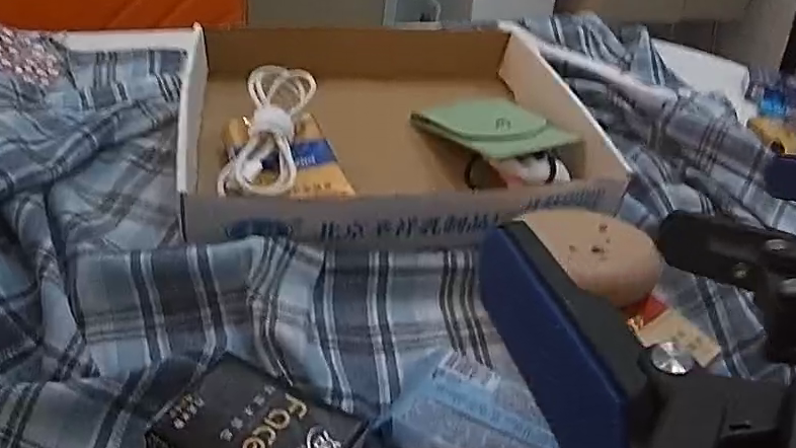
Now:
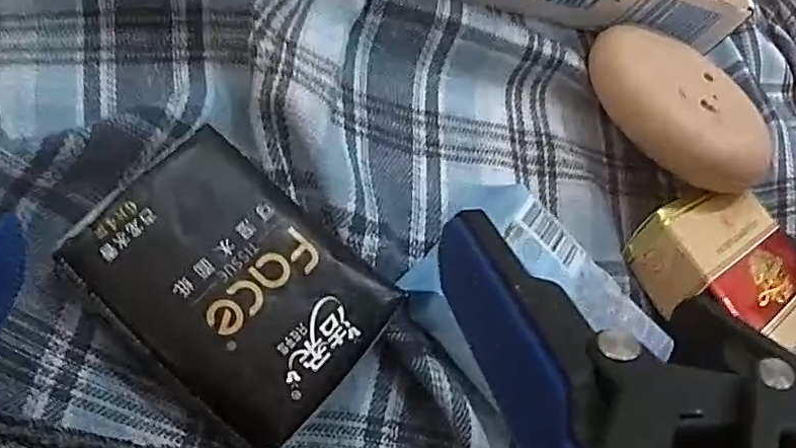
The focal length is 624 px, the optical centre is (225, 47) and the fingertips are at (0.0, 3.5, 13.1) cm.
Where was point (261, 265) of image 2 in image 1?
[271, 416]
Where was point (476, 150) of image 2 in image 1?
[421, 340]
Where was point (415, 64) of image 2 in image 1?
[365, 300]
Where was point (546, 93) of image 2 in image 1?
[471, 291]
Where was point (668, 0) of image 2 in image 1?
[555, 194]
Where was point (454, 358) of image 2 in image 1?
out of view
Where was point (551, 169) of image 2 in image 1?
[481, 340]
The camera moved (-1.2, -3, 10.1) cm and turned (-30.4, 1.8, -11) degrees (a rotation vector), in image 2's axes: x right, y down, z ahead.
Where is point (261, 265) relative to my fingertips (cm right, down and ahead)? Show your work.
In image 1: (271, 416)
Lens distortion: too large to triangulate
Depth ≈ 12.5 cm
Right of the camera ≈ 0.7 cm
Down from the camera ≈ 4.6 cm
Offset = (right, down, depth) - fingertips = (0.7, 4.6, 12.5) - (0.0, 3.5, 13.1) = (0.7, 1.1, -0.6) cm
Would closing now pinch that exact spot? yes
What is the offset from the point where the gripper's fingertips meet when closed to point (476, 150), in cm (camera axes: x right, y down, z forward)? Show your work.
In image 1: (421, 340)
Lens distortion: too large to triangulate
Depth ≈ 17.7 cm
Right of the camera ≈ 7.6 cm
Down from the camera ≈ 3.1 cm
Offset = (right, down, depth) - fingertips = (7.6, 3.1, 17.7) - (0.0, 3.5, 13.1) = (7.6, -0.4, 4.6) cm
Would closing now pinch that exact spot? no
